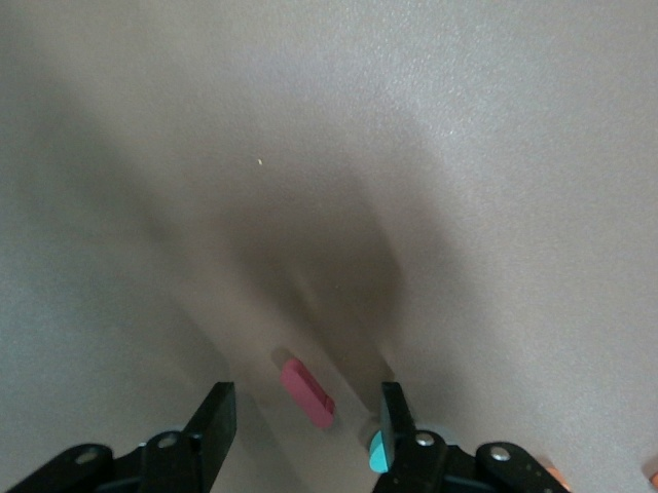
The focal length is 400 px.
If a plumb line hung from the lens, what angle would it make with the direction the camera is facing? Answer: Approx. 15°
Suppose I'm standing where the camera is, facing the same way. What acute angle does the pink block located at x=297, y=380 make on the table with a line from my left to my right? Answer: Approx. 55°
